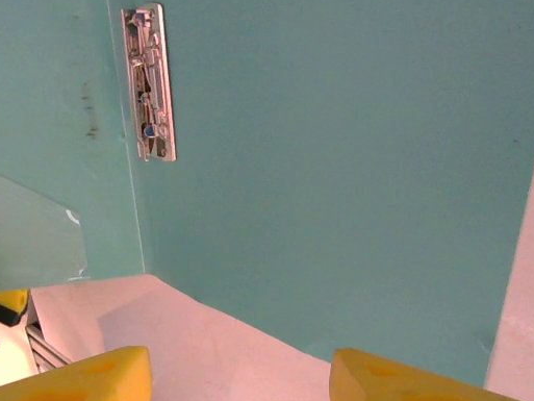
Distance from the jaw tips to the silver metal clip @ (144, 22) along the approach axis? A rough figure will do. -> 0.22 meters.
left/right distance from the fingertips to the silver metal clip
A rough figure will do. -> Left by 0.06 meters.
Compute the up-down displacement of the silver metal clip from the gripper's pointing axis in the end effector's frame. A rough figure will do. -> Up by 0.07 meters.
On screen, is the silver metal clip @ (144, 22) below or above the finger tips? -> Above.
